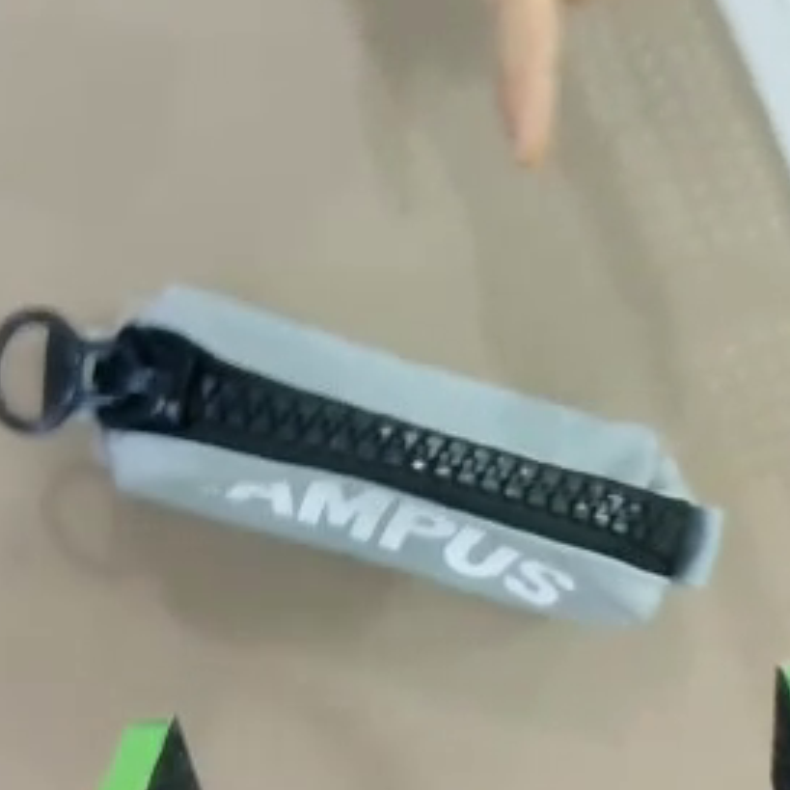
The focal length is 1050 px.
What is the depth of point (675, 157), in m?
0.435
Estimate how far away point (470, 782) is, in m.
0.412
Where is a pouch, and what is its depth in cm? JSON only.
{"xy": [241, 418], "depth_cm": 30.6}
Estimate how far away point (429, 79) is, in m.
0.416
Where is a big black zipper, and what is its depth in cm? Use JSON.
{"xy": [146, 377], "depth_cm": 30.9}
